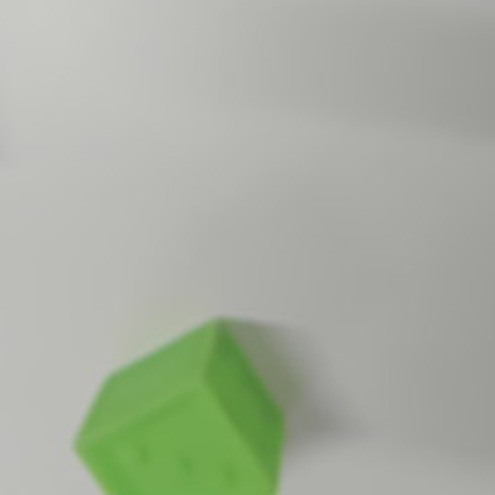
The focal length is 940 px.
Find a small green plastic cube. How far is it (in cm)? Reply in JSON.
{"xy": [182, 432], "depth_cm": 32.8}
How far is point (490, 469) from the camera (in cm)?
38.9
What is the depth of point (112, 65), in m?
0.344
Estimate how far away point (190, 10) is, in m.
0.338
